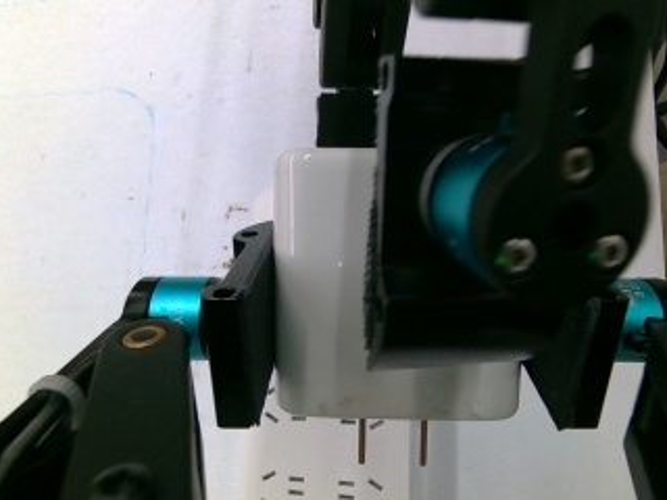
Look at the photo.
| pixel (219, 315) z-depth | 2.5 inches. |
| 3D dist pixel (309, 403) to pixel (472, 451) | 7.7 inches. |
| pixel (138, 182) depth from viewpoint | 11.6 inches. |
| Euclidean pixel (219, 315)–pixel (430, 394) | 1.5 inches. |
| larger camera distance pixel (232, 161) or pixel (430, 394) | Pixel (232, 161). |
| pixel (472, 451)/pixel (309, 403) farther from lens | Pixel (472, 451). |
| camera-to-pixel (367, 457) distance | 8.6 inches. |
